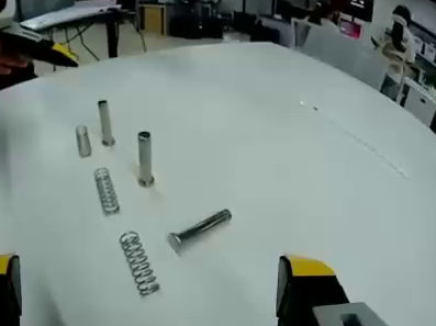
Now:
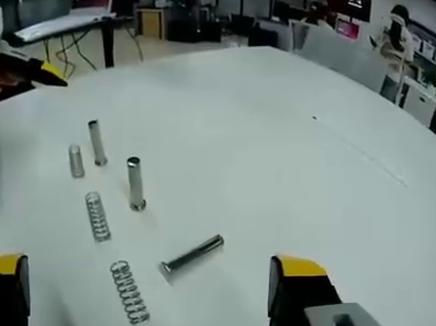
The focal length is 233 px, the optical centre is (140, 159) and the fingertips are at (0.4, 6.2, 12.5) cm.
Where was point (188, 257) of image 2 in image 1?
[197, 229]
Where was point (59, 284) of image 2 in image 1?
[66, 262]
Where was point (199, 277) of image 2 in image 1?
[207, 250]
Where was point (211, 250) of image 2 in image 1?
[219, 223]
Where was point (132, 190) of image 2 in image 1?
[141, 166]
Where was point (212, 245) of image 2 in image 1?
[220, 218]
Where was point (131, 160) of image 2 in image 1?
[142, 134]
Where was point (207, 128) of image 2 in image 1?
[211, 114]
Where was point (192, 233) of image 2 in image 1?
[200, 207]
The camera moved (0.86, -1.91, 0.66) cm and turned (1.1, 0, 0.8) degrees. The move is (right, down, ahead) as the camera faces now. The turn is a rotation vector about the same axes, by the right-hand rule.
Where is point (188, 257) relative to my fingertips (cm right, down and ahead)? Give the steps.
Same point in image 1: (197, 229)
Lens distortion: too large to triangulate
Depth by eye: about 17.5 cm
Right of the camera: about 3.9 cm
Down from the camera: about 8.0 cm
From the fingertips = (right, down, depth) - fingertips = (3.9, 8.0, 17.5) - (0.4, 6.2, 12.5) = (3.5, 1.8, 5.0) cm
Between the fingers? no
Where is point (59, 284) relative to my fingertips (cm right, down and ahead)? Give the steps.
Same point in image 1: (66, 262)
Lens distortion: too large to triangulate
Depth by eye: about 16.6 cm
Right of the camera: about -6.7 cm
Down from the camera: about 10.5 cm
From the fingertips = (right, down, depth) - fingertips = (-6.7, 10.5, 16.6) - (0.4, 6.2, 12.5) = (-7.1, 4.3, 4.1) cm
Between the fingers? no
